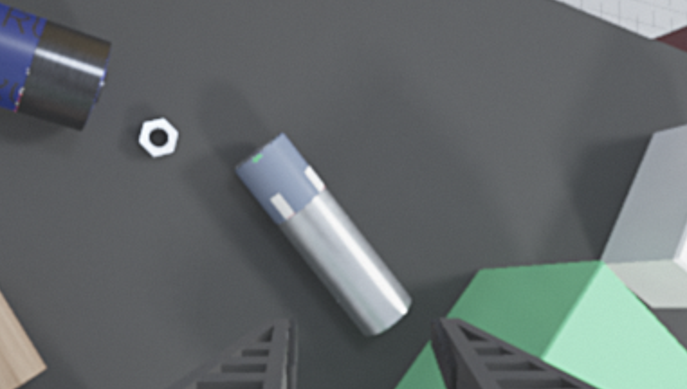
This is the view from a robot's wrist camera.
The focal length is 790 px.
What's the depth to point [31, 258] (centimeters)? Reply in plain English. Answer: The distance from the camera to point [31, 258] comes out to 21.4 cm.
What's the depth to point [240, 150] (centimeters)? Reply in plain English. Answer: The distance from the camera to point [240, 150] comes out to 24.3 cm.
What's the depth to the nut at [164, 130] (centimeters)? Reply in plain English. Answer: The distance from the camera to the nut at [164, 130] comes out to 23.0 cm.
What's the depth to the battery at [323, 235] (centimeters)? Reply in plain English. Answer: The distance from the camera to the battery at [323, 235] comes out to 23.2 cm.
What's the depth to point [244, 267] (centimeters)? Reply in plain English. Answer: The distance from the camera to point [244, 267] comes out to 23.9 cm.
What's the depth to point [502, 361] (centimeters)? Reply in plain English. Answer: The distance from the camera to point [502, 361] comes out to 13.4 cm.
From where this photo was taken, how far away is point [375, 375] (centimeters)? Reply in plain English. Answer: Point [375, 375] appears at a camera distance of 25.3 cm.
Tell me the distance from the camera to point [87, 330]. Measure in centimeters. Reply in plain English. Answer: Point [87, 330] lies at roughly 21.8 cm from the camera.
